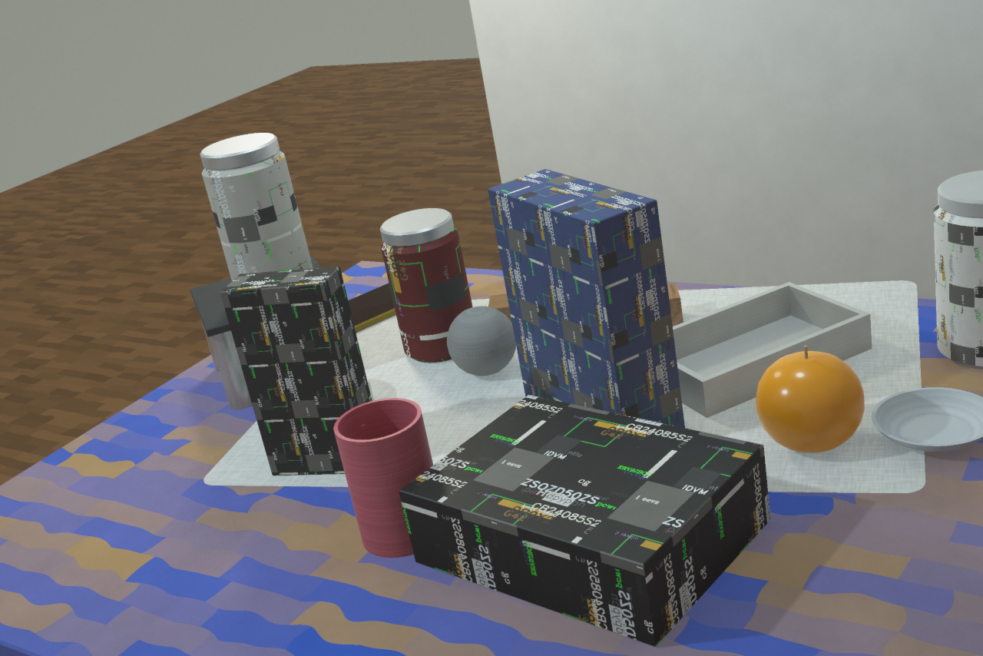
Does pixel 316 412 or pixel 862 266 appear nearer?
pixel 316 412

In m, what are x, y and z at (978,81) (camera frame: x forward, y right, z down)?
(1.363, 0.556, -0.281)

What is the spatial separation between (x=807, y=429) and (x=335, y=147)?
452.6 centimetres

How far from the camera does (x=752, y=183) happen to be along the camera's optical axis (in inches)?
61.78

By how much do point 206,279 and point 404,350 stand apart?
2.816m

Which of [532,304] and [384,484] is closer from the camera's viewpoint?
[384,484]

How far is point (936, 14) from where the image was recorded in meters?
1.356

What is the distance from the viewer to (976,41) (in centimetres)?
134.5

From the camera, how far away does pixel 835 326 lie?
1036mm

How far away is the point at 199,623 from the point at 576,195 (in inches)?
17.00

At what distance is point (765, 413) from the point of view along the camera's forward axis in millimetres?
904

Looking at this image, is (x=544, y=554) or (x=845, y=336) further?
(x=845, y=336)

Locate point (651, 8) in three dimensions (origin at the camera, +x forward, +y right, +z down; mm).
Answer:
(1540, 207, -413)

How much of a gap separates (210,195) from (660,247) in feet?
1.500

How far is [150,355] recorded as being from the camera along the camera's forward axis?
3367 mm

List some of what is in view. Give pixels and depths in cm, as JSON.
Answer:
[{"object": "bowl", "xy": [931, 419], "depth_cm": 92.8}, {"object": "mug", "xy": [382, 468], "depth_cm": 85.8}]

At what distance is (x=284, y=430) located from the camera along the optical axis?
1013 mm

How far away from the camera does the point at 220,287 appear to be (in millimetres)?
1238
